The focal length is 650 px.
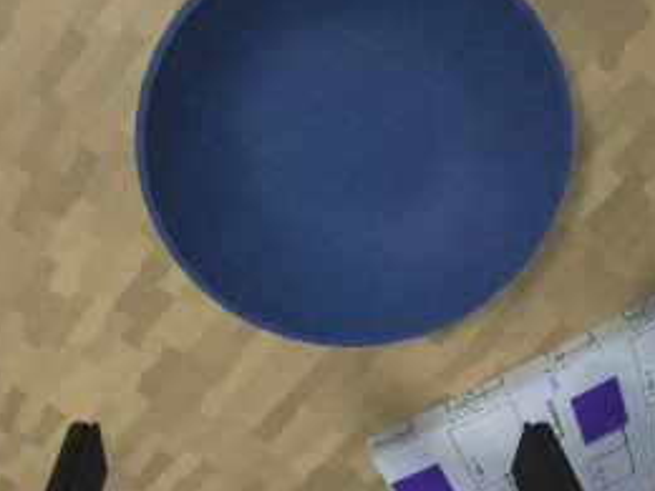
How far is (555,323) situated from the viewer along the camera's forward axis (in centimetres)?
26.8

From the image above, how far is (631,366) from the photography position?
264 millimetres

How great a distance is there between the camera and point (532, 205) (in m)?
0.21

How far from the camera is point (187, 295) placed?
0.25 metres

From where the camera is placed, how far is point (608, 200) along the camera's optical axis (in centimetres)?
24.7

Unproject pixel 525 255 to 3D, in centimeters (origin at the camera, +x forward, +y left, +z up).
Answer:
(21.6, -6.8, -0.3)

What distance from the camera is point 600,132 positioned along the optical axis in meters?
0.23

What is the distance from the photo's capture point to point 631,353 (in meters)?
0.26

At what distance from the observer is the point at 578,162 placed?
24.0 centimetres
